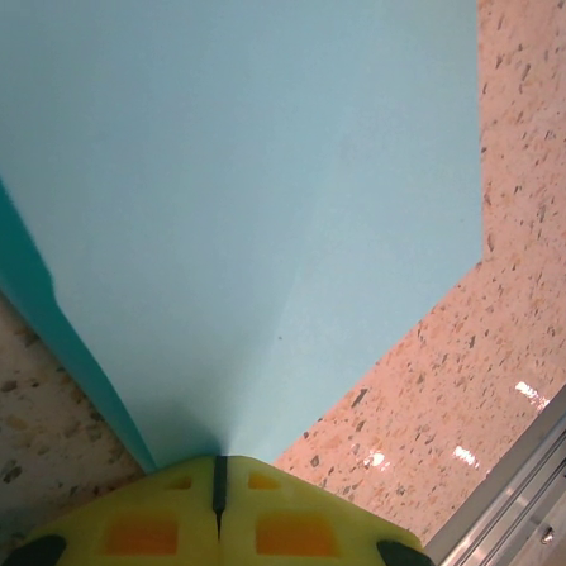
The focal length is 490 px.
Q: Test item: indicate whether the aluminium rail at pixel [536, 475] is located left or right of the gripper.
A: Right.
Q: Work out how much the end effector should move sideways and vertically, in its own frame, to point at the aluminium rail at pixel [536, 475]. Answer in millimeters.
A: 151mm right, 106mm down.
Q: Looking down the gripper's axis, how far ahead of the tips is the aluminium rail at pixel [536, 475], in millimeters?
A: 106mm.
